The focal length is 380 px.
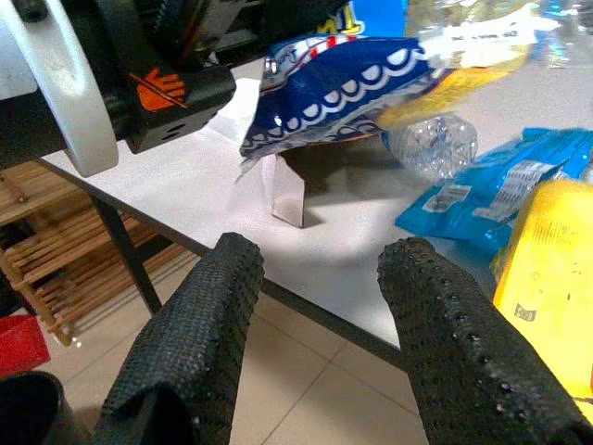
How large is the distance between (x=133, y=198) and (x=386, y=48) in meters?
0.296

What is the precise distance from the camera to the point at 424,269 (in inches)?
3.16

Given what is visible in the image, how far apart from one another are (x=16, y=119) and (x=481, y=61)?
0.113m

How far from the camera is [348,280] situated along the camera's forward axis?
0.696 ft

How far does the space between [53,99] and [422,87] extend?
93mm

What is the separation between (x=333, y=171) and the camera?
0.308m

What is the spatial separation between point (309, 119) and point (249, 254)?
0.057 meters

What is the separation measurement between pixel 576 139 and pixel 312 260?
206 mm

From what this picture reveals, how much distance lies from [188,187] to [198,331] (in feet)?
0.957

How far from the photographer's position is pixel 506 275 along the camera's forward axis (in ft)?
0.527

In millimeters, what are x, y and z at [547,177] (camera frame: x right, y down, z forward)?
(154, -25, 227)

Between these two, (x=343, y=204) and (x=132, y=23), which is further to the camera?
(x=343, y=204)

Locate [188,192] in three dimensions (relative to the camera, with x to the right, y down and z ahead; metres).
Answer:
(-0.094, -0.023, 0.332)

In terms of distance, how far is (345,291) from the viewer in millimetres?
206

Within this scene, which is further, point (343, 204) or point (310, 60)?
point (343, 204)

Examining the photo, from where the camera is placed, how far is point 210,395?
6.0 centimetres

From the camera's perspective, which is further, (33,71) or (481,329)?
(33,71)

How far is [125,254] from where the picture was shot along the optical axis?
67.5 centimetres

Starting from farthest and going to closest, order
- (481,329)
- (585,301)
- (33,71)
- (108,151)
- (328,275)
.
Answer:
(328,275) → (585,301) → (108,151) → (33,71) → (481,329)

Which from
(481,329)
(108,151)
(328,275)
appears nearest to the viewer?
(481,329)

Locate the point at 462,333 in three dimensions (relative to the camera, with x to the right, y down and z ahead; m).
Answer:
(0.028, 0.020, 0.063)

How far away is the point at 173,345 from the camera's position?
0.197ft

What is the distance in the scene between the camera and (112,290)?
3.807ft
